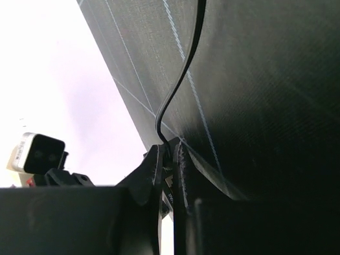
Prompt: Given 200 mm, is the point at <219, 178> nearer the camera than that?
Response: Yes

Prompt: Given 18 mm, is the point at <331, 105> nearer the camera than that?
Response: No

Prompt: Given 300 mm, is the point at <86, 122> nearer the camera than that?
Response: No

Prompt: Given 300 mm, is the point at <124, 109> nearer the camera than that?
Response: No

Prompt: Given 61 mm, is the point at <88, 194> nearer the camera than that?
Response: Yes

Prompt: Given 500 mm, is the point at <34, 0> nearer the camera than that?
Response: Yes

